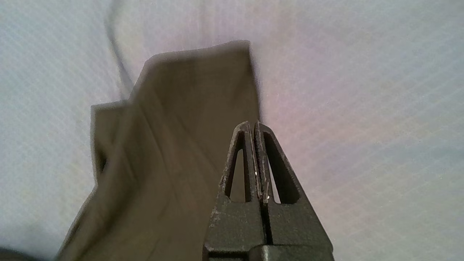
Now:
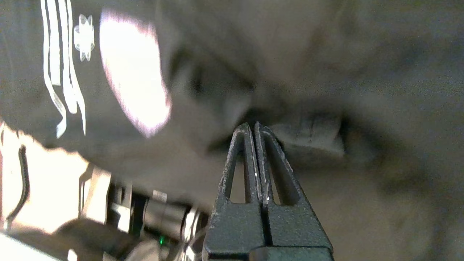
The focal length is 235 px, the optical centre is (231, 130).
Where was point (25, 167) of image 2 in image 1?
out of view
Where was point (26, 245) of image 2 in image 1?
out of view
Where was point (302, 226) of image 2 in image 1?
on the gripper
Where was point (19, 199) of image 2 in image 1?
out of view
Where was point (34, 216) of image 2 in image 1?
out of view
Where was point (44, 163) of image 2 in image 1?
out of view
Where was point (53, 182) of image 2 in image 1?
out of view
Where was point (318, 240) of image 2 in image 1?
on the gripper
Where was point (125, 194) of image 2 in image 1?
out of view
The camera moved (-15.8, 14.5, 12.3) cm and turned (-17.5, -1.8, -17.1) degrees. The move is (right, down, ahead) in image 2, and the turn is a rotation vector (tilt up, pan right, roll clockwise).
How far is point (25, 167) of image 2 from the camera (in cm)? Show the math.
Match in image 1: out of view, so can't triangulate
Estimated depth ≈ 98.0 cm
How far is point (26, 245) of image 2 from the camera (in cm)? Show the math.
Match in image 1: out of view, so can't triangulate
Estimated depth ≈ 32.1 cm
